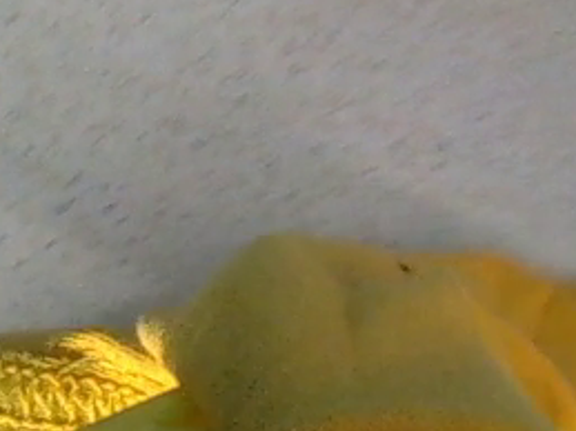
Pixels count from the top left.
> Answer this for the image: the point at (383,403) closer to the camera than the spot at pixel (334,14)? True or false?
True.
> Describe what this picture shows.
A yellowish piece of fabric, with a shiny gold braided-looking part at the lower left, lies against a grey speckled surface.
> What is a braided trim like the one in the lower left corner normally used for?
It is normally used to decorate or finish the edge of fabric.
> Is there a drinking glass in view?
No, there is no drinking glass in view.
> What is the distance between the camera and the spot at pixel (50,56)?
0.276 metres.
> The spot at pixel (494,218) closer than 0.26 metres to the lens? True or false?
False.
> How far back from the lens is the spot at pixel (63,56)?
0.279 metres.
